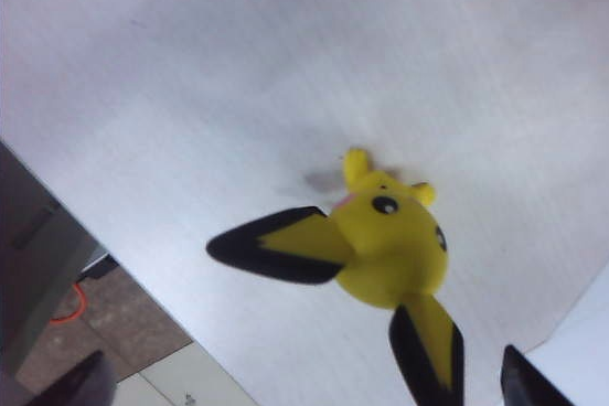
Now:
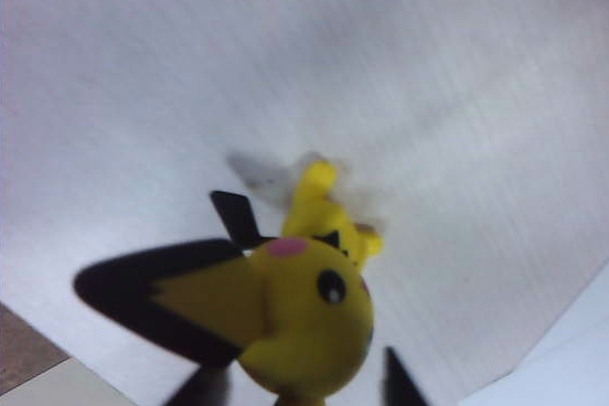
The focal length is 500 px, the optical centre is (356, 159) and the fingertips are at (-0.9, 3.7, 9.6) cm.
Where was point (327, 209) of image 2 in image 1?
[374, 178]
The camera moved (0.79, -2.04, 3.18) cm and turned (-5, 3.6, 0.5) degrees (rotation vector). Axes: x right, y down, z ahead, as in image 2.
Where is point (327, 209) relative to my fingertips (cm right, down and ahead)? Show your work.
Same point in image 1: (374, 178)
Lens distortion: small
Without the rotation = (374, 178) rotated by (5, -3.6, -0.5) degrees = (343, 134)
Shift in y = 134 - 209 = -75 px
Pixels from centre = 134 - 159 = -25 px
Depth = (focal length × move down - pixels from centre × move ahead) / shift = (500 × (-2.04) - (-25) × 3.18) / (-75) = (-1020 - (-79.5)) / (-75) = -940.5 / (-75) = 12.5 cm
Right of the camera = (x - centre x) × depth / focal length = (327 - 356) × 12.5 / 500 = -0.7 cm
Down from the camera = (y - centre y) × depth / focal length = (209 - 159) × 12.5 / 500 = 1.2 cm
Offset = (right, down, depth) - fingertips = (-0.7, 1.2, 12.5) - (-0.9, 3.7, 9.6) = (0.2, -2.5, 2.9) cm
Would the fingertips close on that exact spot? no
